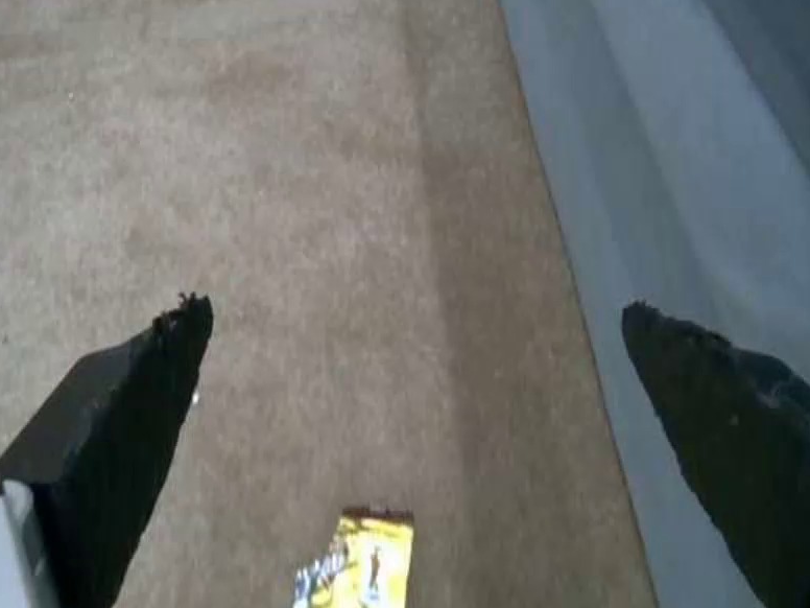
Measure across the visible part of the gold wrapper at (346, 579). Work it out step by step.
True size ≈ 7.4 cm
Opposite edges: (296, 574), (407, 586)
Size in pixels = √((407 − 296)² + (586 − 574)²) = 112 px
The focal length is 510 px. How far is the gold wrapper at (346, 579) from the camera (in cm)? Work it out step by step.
Distance = focal length × true size ÷ size in pixels = 510 × 7.4 ÷ 112 = 33.7 cm
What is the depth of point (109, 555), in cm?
8.3
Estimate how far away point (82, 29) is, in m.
0.685
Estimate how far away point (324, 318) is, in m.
0.456
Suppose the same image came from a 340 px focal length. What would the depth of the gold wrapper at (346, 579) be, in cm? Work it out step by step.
Distance = focal length × true size ÷ size in pixels = 340 × 7.4 ÷ 112 = 22.5 cm
